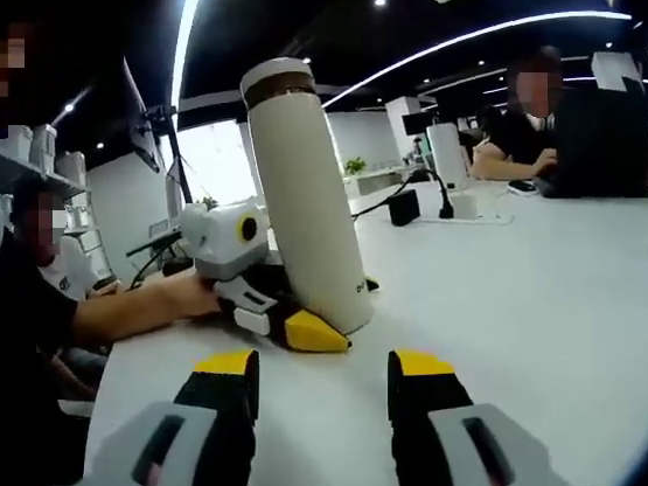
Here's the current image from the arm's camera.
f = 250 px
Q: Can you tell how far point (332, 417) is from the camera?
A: The distance between the lens and point (332, 417) is 11.9 cm.
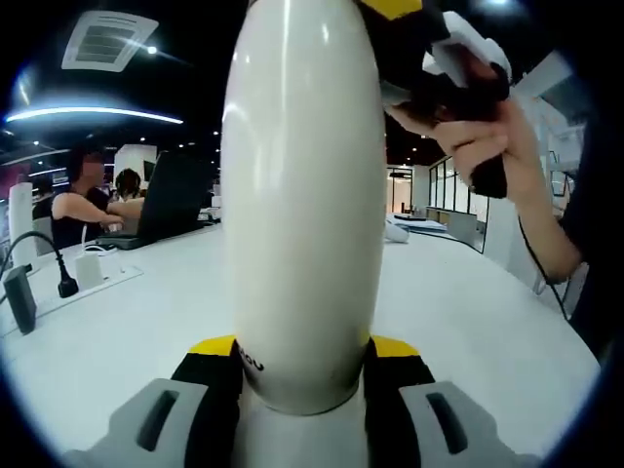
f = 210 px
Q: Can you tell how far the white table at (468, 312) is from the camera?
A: The distance between the lens and the white table at (468, 312) is 14.5 cm.
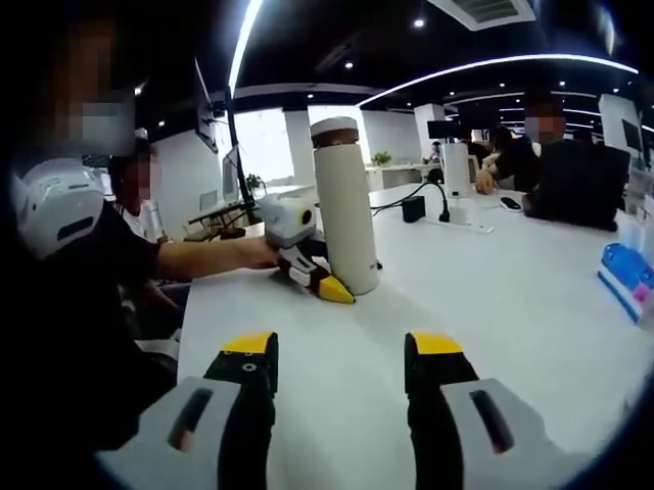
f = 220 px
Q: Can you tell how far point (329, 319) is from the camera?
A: The distance between the lens and point (329, 319) is 24.8 cm.
